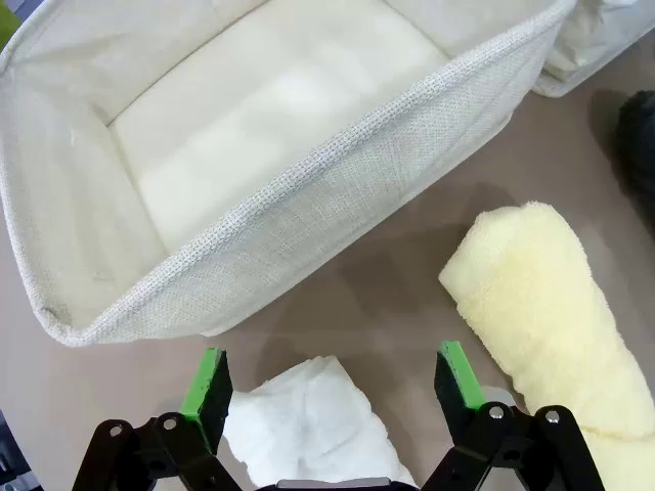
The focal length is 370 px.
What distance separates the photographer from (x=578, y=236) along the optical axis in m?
0.23

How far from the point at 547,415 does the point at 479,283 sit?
0.343ft

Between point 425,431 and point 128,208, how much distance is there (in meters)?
0.26

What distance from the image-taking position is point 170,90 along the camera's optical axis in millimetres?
277

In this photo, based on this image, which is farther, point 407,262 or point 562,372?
point 407,262

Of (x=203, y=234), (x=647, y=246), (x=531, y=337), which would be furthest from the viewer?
(x=647, y=246)

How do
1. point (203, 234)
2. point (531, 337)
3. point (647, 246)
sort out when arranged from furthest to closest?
point (647, 246), point (531, 337), point (203, 234)

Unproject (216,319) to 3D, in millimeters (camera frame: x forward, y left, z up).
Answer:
(202, 62, -39)

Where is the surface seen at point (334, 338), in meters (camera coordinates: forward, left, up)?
(0.241, -0.005, -0.057)

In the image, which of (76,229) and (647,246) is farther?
(647,246)

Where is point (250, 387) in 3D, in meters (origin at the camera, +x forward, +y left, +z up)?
(0.244, 0.053, -0.095)

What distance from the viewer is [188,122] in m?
0.27

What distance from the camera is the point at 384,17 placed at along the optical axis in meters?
0.26

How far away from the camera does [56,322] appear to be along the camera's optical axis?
120 millimetres

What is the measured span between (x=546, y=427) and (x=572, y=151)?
233mm

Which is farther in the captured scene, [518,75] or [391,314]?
[391,314]

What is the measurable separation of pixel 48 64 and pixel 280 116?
0.18m

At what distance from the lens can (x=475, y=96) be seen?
5.19 inches

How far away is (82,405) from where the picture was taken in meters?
0.26

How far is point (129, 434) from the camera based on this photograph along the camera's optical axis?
8.3 centimetres

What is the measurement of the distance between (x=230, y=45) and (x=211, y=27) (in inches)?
0.99

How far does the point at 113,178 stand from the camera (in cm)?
24.8

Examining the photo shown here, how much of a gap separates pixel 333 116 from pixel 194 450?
233 millimetres
